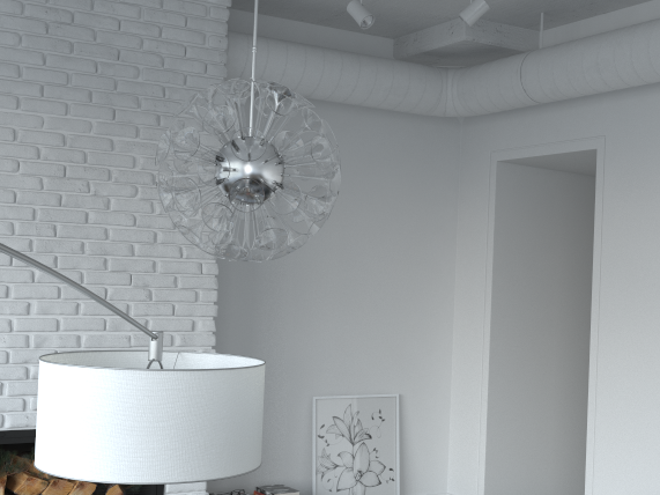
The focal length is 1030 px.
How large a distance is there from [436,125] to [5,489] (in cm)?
358

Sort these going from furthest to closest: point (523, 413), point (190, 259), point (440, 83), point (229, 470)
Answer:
point (523, 413) > point (440, 83) > point (190, 259) > point (229, 470)

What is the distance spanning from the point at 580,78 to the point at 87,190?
2.63 m

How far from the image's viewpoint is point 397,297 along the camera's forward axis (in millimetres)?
6786

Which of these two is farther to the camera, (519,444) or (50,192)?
(519,444)

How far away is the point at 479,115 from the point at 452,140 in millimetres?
605

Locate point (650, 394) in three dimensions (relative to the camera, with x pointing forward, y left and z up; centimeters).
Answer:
(539, -172, -79)

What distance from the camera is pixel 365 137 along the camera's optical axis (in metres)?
6.68

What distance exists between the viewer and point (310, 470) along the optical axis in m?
6.47

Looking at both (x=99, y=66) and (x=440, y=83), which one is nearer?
(x=99, y=66)

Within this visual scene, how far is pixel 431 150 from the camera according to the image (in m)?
6.92

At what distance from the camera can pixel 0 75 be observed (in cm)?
503

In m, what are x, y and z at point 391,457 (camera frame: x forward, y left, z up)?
(6.68, -0.40, -1.37)

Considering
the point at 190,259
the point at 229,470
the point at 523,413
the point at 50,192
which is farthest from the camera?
the point at 523,413

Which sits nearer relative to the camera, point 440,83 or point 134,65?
point 134,65

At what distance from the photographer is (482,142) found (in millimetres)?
6822

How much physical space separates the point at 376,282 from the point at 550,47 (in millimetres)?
1937

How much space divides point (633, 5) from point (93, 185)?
3092mm

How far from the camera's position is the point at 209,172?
2.89 metres

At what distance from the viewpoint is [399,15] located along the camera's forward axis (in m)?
6.17

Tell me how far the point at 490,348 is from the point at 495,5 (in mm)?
2218

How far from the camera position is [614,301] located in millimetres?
5666

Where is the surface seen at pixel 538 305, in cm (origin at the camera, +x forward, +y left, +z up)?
(685, -141, -40)
